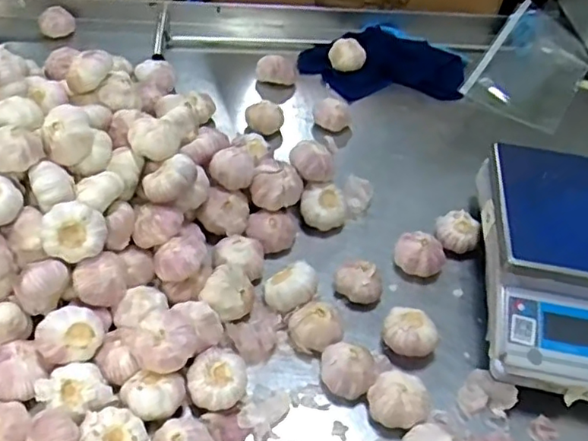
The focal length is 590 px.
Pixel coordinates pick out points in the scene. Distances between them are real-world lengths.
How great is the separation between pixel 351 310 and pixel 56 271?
324mm

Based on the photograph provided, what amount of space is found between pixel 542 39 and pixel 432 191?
1.717 ft

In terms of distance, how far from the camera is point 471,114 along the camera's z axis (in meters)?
1.003

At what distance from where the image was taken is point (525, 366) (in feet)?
1.940

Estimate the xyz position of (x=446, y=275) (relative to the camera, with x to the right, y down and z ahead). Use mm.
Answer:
(193, 70, 749)

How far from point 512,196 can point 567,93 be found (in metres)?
0.508

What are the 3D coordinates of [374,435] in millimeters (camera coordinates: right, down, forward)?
(79, 210, 580)

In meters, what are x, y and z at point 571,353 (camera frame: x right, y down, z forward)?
(0.280, 0.134, 0.597)

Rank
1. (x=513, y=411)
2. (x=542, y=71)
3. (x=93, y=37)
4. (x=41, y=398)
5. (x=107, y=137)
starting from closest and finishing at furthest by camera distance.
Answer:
(x=41, y=398) < (x=513, y=411) < (x=107, y=137) < (x=93, y=37) < (x=542, y=71)

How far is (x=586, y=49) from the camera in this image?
1.123 m

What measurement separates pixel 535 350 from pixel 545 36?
77.9 cm

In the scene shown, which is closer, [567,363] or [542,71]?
[567,363]

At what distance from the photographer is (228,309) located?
62.9 centimetres

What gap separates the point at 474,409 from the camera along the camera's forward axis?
612 millimetres

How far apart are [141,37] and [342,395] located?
71.1 centimetres

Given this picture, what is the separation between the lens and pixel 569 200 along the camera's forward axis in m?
0.747

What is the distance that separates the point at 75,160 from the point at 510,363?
0.505 meters

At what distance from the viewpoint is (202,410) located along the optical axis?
22.52 inches

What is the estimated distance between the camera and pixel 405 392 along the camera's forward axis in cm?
57.5

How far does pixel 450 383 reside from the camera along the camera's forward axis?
632 mm

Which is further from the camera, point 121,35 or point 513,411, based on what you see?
point 121,35

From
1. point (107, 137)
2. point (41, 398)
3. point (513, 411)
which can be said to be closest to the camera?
point (41, 398)

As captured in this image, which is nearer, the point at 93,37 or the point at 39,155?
the point at 39,155
